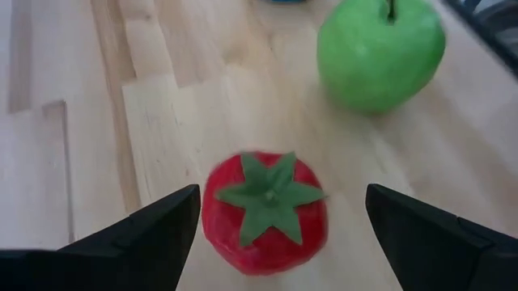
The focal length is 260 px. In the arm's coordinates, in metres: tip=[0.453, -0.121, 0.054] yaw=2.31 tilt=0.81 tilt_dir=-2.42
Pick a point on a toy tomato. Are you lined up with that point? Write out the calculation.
Toy tomato: at (266, 212)
Spot straight below the gripper: (284, 198)
Offset right in the image ~ -0.008 m
Offset up in the image ~ -0.005 m
Image right, in the arm's axes = (cos(yaw), sin(yaw)) = (cos(2.31), sin(2.31)) = (-0.674, 0.739)
Image up, in the arm's axes = (-sin(yaw), cos(yaw)) = (-0.739, -0.674)
Move = offset right * image right + offset up * image up = -0.008 * (-0.674, 0.739) + (-0.005) * (-0.739, -0.674) = (0.009, -0.003) m
Target = tip + move = (0.453, -0.121) + (0.009, -0.003) = (0.462, -0.124) m
Length of the move = sqrt(0.009**2 + (-0.003)**2) = 0.009 m
Lined up (within 0.02 m)? 0.009 < 0.02, so yes
